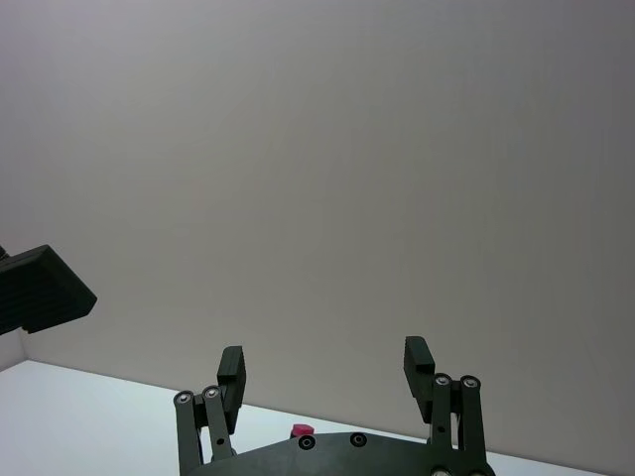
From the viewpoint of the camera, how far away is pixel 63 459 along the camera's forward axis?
0.495 m

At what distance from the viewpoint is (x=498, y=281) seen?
0.431m

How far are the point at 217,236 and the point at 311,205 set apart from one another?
15.2cm

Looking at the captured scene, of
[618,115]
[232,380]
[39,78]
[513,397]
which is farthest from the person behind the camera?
[39,78]

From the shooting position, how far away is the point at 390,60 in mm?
425

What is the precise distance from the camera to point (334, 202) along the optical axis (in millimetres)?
493

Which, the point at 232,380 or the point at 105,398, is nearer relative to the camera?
the point at 232,380

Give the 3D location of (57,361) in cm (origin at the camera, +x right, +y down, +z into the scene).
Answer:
(-51.4, 24.2, 75.6)

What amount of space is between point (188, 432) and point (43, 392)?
0.684 meters

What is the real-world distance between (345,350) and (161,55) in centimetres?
45.7

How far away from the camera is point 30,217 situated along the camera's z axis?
2.192 feet

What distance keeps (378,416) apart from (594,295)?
303 millimetres

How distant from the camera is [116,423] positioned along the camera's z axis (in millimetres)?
554

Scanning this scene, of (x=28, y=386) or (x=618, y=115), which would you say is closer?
(x=618, y=115)

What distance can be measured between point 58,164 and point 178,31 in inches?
12.00

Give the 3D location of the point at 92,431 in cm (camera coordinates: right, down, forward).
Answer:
(-31.8, 27.2, 54.1)

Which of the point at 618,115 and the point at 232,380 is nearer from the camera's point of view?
the point at 232,380

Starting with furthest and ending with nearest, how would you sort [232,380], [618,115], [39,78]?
1. [39,78]
2. [618,115]
3. [232,380]

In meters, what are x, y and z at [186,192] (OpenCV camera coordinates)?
(-0.191, -0.065, 0.558)

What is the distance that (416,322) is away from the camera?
0.479m

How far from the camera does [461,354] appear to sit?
1.517 ft

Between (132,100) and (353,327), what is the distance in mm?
433

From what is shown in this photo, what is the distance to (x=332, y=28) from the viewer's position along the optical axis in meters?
0.428
